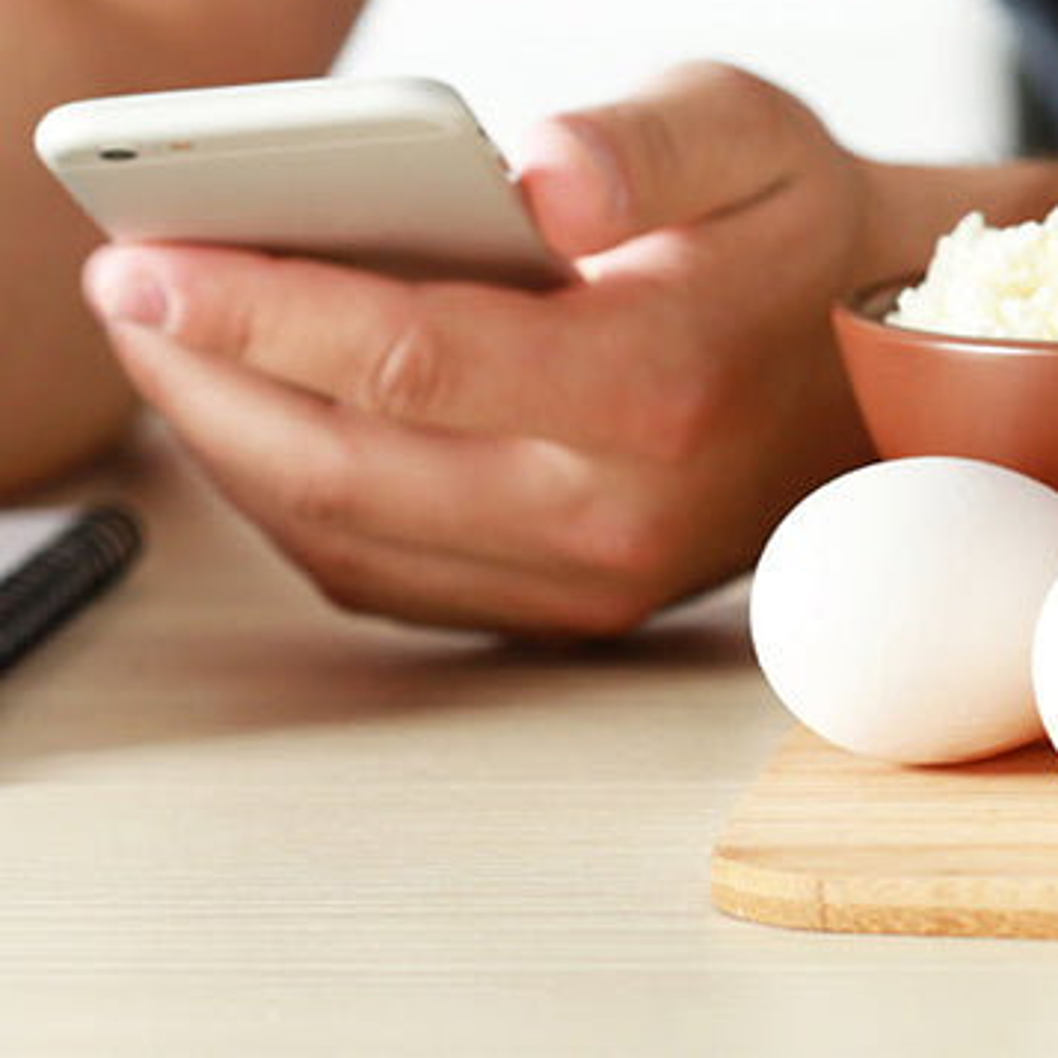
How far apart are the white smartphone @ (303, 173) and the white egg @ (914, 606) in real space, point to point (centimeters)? My estimate is 12.8 cm.
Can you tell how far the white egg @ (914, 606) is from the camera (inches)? Around 18.0 in.
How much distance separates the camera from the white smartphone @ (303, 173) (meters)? Close to 0.515 m.
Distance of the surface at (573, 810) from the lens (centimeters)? Maybe 47.6 cm.
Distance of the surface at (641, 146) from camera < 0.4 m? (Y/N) N
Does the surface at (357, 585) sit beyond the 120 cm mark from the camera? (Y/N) N
